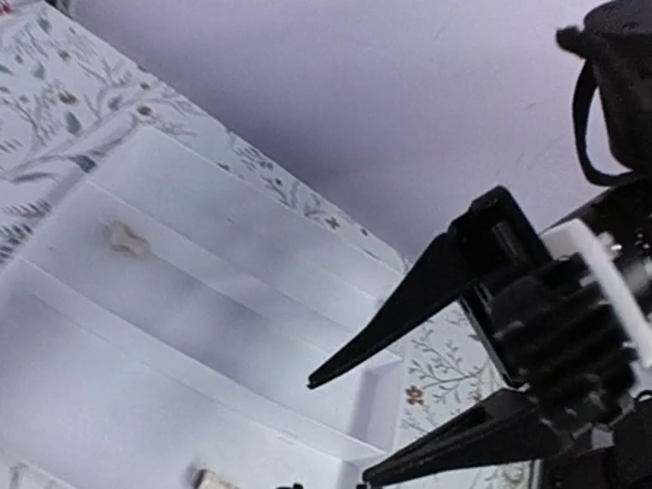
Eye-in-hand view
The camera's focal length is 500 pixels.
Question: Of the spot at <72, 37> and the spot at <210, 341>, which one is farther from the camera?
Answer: the spot at <72, 37>

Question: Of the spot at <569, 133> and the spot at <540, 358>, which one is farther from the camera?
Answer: the spot at <569, 133>

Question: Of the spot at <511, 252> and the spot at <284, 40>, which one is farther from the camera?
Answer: the spot at <284, 40>

